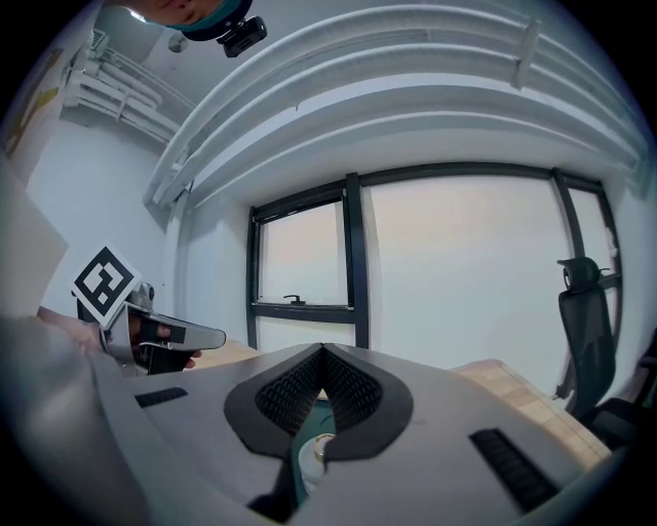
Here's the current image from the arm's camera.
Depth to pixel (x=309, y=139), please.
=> 76.0 centimetres
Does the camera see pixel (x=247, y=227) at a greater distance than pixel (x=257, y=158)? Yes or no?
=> Yes
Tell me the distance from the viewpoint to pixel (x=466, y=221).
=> 68.9 centimetres
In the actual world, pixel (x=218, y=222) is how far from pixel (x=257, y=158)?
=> 53.4 centimetres
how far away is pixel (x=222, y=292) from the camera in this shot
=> 92.7 centimetres
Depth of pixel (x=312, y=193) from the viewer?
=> 100.4 centimetres
